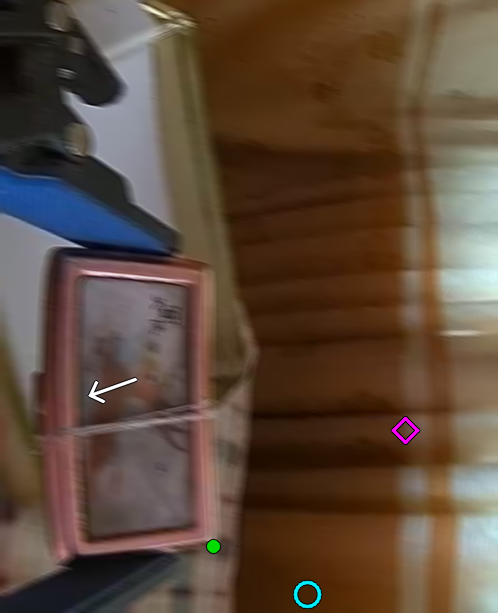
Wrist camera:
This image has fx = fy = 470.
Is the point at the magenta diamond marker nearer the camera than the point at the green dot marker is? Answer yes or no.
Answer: no
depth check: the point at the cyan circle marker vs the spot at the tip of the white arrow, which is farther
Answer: point at the cyan circle marker
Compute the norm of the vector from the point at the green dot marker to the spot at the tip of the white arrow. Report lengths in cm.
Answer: 30.4
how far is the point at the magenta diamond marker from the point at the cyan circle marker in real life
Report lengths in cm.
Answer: 25.3
